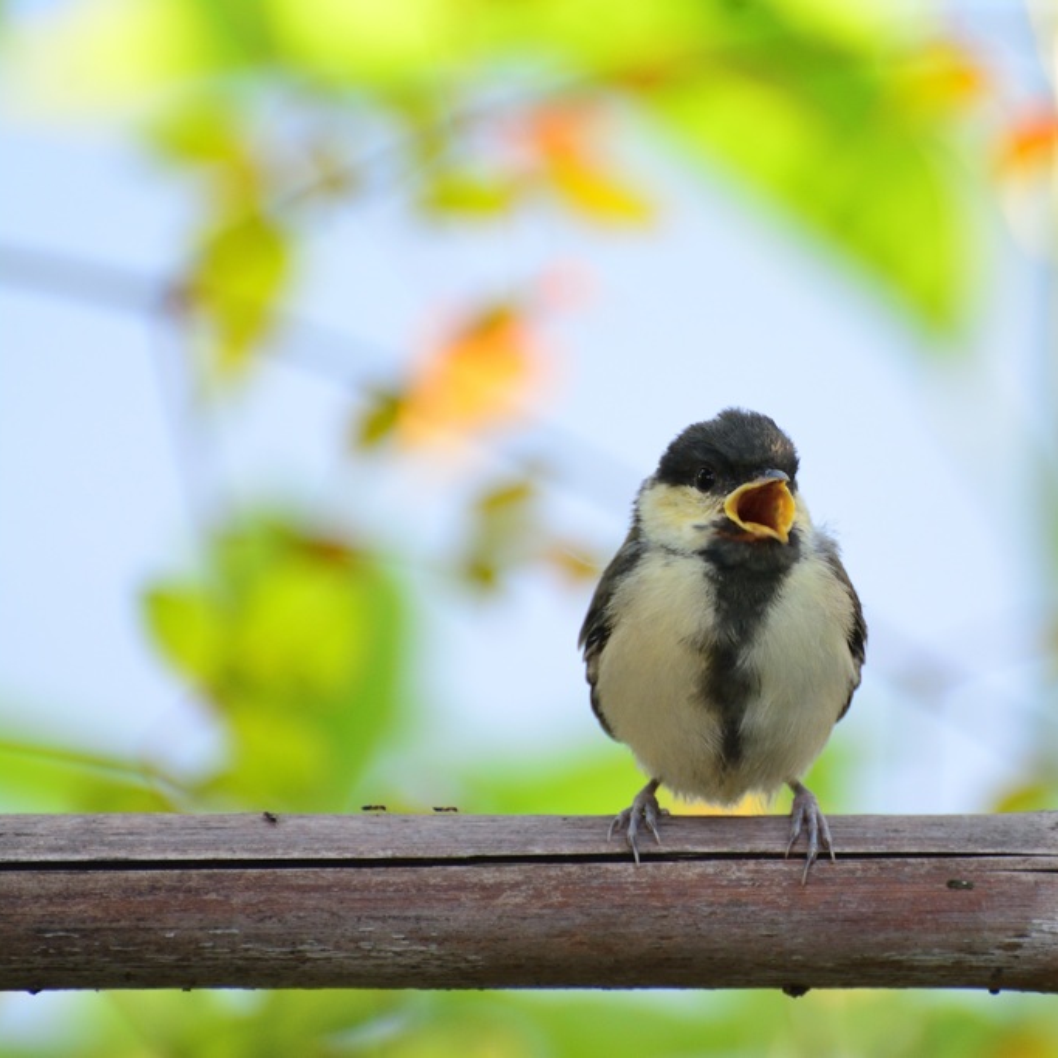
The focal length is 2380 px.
Along the camera's viewing axis, the small bird near (725, 631) is 0.46 m out.
The width of the small bird near (725, 631) is 0.06 m.
